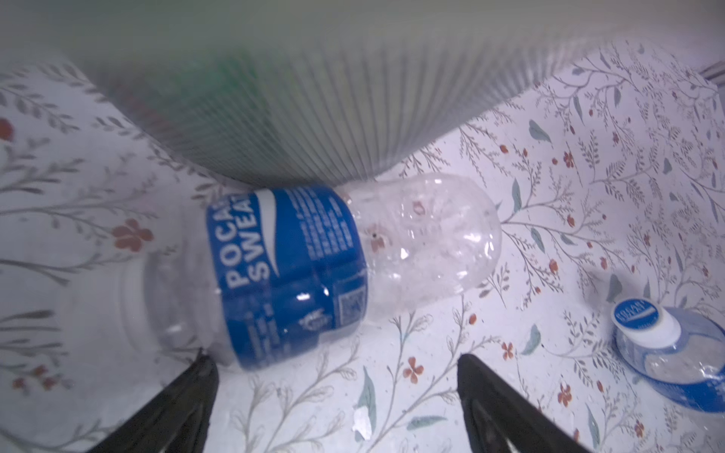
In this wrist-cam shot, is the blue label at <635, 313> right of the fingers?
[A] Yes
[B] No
A
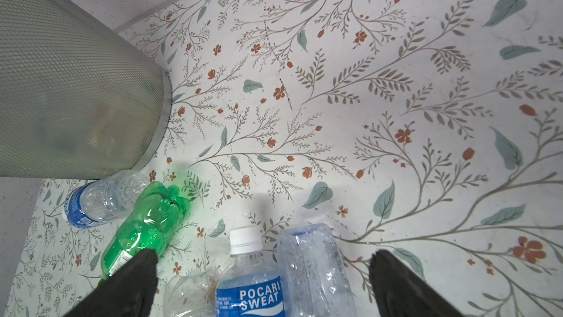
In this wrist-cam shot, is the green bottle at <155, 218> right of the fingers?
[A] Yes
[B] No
B
